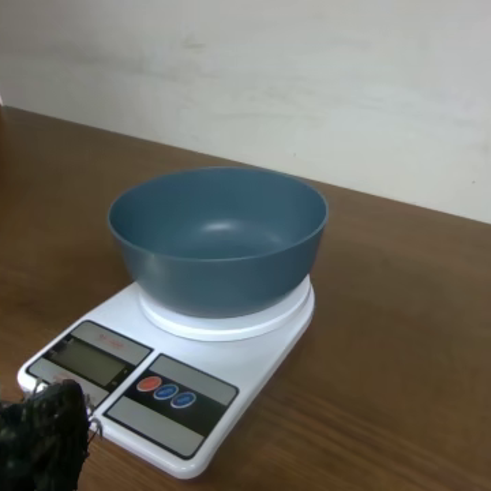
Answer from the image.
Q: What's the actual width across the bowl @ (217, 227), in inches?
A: Approximately 5.2 in.
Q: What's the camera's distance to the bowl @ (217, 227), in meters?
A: Roughly 0.424 m from the viewpoint.
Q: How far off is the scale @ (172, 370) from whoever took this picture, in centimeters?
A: 30.4 cm.
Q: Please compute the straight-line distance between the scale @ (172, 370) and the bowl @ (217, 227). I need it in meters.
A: Somewhere around 0.158 m.
